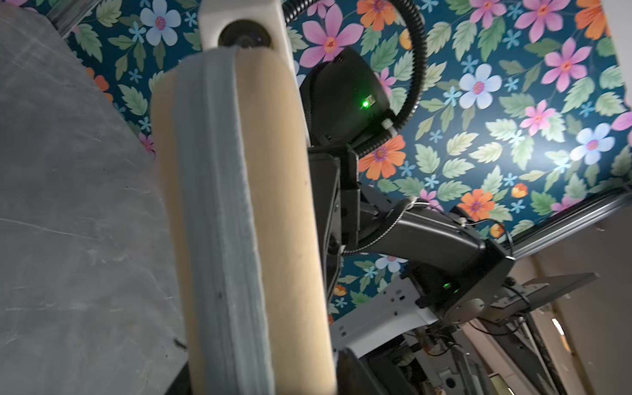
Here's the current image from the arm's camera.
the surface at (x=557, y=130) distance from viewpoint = 752 mm
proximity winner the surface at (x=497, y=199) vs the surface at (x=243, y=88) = The surface at (x=243, y=88)
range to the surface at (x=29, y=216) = 294 mm
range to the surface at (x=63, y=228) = 328 mm
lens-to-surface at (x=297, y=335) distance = 69 mm
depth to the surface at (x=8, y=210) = 275 mm
